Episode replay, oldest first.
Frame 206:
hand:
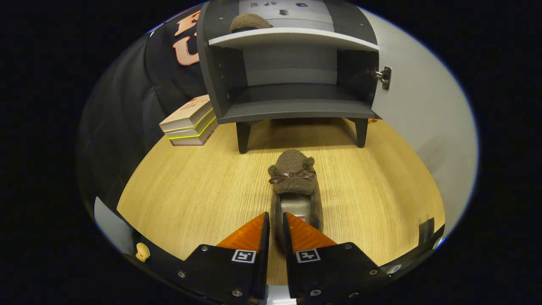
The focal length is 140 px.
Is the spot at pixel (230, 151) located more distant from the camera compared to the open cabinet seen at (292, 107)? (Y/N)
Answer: Y
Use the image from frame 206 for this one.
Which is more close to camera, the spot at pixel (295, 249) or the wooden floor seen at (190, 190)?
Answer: the spot at pixel (295, 249)
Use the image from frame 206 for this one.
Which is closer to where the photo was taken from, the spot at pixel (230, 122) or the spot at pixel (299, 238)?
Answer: the spot at pixel (299, 238)
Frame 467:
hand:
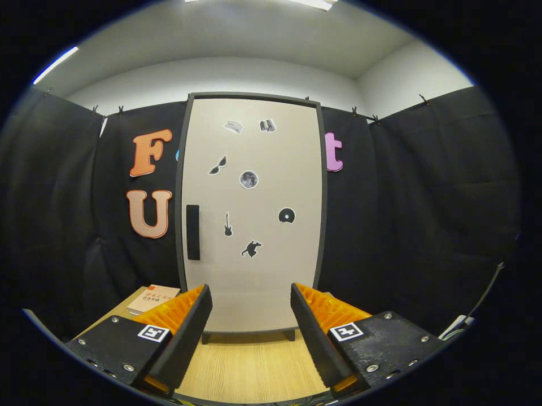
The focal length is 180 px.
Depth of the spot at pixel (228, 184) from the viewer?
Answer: approximately 16.1 in
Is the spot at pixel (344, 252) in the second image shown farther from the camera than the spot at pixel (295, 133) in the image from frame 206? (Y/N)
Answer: Y
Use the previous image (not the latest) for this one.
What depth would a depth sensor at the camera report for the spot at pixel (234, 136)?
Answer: approximately 15.4 in
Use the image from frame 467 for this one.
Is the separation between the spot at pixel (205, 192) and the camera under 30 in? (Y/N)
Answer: Y
